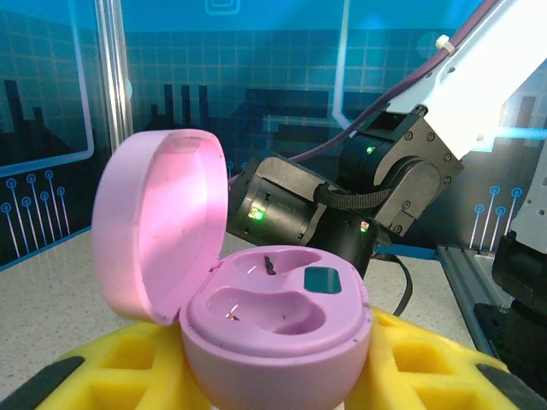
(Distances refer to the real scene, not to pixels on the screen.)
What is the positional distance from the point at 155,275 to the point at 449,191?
0.681 meters

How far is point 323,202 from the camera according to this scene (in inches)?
9.30

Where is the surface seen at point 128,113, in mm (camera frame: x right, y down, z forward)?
(-341, -215, 780)

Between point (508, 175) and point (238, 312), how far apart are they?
2.292 ft

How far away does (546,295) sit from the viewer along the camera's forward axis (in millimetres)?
310

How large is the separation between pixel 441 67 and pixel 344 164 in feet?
0.328

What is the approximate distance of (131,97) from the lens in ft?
2.538

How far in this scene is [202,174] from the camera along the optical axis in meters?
0.095

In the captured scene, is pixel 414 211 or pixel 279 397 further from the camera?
pixel 414 211

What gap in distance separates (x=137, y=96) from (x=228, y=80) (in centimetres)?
23.1

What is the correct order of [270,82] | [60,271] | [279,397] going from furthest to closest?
[270,82], [60,271], [279,397]

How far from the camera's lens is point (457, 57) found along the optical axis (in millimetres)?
237

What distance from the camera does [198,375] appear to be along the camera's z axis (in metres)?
0.061

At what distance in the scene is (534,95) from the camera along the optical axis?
0.563m

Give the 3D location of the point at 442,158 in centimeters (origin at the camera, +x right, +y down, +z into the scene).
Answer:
(12.1, -3.3, 23.7)

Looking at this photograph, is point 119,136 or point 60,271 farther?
point 119,136

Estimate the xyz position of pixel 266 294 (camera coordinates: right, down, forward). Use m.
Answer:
(-0.002, 0.020, 0.073)

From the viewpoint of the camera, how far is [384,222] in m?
0.229

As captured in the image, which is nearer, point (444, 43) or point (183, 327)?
point (183, 327)

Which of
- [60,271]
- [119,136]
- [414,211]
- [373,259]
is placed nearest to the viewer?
[414,211]

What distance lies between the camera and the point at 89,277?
1.725ft

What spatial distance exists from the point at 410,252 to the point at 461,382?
681 millimetres

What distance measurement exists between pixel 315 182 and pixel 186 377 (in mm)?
187
